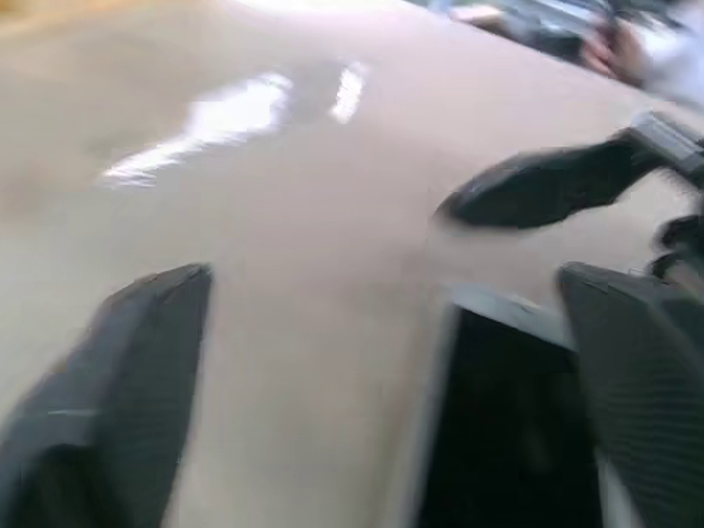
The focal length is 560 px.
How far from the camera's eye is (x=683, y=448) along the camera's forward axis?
68 mm

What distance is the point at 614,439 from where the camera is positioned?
8.2 cm

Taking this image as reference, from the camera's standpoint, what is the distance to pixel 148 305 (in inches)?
2.93

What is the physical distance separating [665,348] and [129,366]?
6.6 cm

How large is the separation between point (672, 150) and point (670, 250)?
0.033m

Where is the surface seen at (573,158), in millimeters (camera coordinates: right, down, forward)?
(76, -36, 191)

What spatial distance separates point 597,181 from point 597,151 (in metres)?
0.011

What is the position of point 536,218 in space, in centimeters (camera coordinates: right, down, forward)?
(6.5, -1.6, 19.6)

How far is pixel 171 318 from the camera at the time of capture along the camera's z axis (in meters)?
0.077

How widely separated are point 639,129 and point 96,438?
19.1 centimetres

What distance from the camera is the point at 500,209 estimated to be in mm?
192

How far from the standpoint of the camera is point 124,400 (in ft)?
0.204

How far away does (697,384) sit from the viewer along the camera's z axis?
0.066m

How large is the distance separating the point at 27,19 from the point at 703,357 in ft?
1.030

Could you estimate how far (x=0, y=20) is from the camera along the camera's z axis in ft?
0.828

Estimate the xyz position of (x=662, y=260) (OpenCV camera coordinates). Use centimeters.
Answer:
(9.4, -0.1, 17.0)

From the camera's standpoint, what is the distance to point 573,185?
0.638ft

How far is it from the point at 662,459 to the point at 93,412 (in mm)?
69
